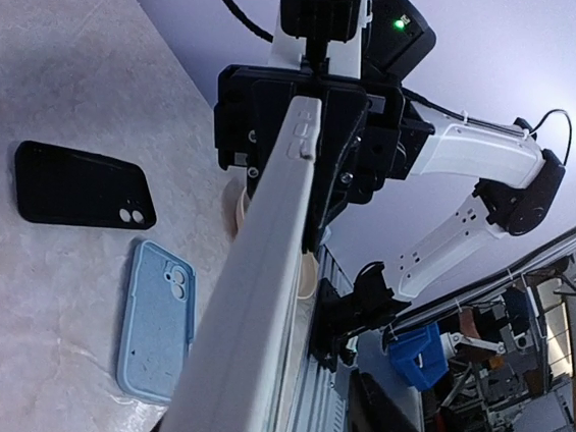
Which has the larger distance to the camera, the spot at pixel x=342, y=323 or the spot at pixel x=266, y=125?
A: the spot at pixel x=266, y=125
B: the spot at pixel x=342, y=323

B

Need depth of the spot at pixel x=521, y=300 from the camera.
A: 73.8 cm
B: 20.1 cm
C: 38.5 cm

A

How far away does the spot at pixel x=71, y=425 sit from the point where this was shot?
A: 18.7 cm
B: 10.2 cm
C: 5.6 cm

A

